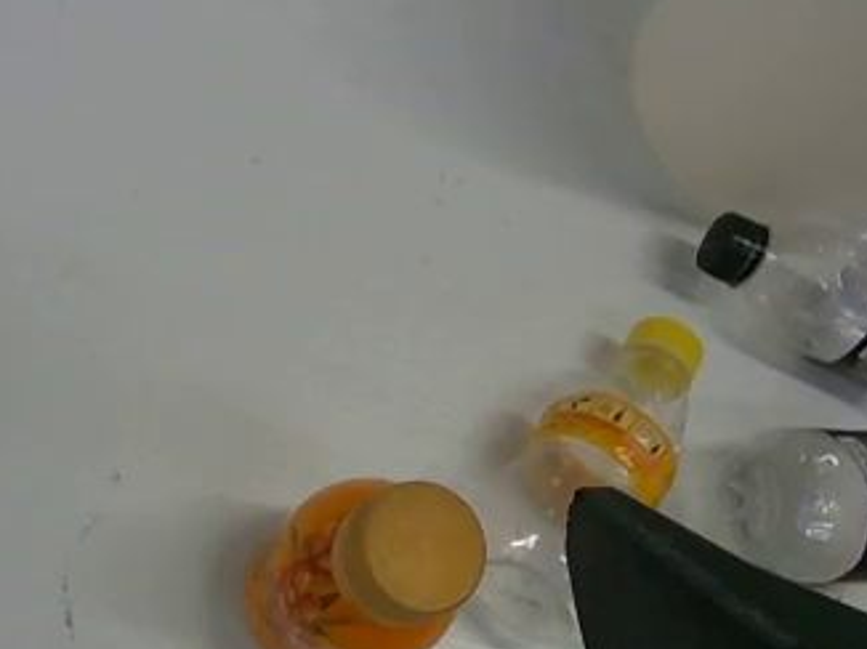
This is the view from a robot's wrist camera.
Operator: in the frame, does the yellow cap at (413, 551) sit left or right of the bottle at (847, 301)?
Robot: left
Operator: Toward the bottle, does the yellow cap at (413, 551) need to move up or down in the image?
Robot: up
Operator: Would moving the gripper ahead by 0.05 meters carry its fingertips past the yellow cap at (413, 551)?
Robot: no
